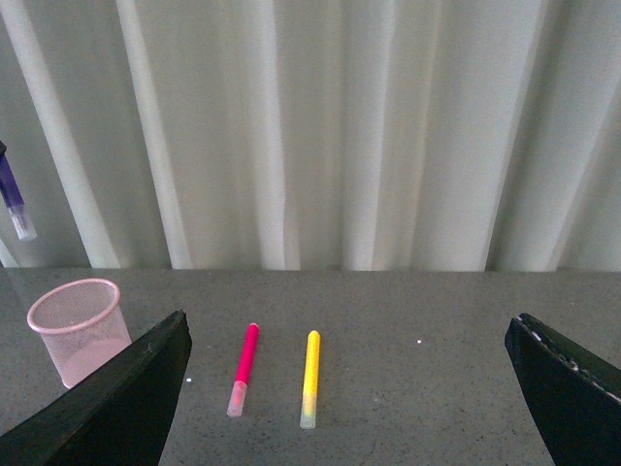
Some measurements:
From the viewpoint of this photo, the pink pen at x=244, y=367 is 0.454 m away.
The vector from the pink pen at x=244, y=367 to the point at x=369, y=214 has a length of 0.295 m.
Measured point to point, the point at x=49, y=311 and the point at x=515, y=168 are 0.654 m apart.
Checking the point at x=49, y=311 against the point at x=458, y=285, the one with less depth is the point at x=49, y=311.
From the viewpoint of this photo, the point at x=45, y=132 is 0.538 m away.
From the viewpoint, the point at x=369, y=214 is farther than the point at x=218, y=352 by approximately 0.116 m.
